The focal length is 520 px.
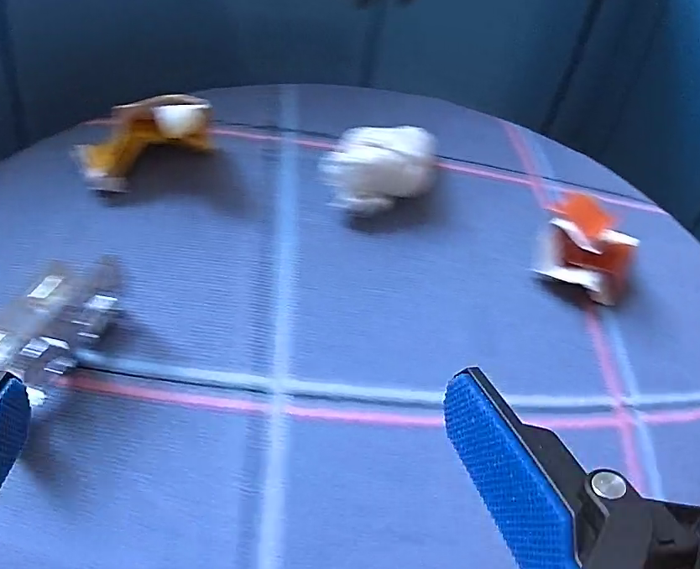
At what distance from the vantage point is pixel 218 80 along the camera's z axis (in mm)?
410

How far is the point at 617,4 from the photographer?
99.8cm

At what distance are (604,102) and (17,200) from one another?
1.527 metres

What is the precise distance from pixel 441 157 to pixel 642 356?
0.165m

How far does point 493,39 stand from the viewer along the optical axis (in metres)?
0.704

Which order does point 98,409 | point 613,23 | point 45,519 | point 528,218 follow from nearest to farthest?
point 45,519, point 98,409, point 528,218, point 613,23

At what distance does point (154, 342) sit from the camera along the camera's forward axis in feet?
0.614

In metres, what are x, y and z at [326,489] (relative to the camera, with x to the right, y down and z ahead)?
(-0.006, 0.071, 0.169)

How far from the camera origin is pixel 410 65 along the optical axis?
23.68 inches

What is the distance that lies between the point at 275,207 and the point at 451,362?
111 mm

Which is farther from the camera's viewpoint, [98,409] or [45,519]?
[98,409]

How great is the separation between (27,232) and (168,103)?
0.295 feet

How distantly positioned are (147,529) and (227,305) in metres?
0.096

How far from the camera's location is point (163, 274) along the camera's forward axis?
0.208 m

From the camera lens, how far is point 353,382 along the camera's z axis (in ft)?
0.651

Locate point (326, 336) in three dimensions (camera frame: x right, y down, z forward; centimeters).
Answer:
(-0.9, 2.1, 20.8)

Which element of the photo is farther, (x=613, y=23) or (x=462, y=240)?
(x=613, y=23)

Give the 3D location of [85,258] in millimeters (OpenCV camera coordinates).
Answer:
(-113, -10, 202)

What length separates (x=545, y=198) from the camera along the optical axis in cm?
30.6

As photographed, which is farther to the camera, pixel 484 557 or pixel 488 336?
pixel 488 336

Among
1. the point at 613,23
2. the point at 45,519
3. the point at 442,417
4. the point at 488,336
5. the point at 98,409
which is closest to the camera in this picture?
the point at 45,519

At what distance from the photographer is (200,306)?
0.203m
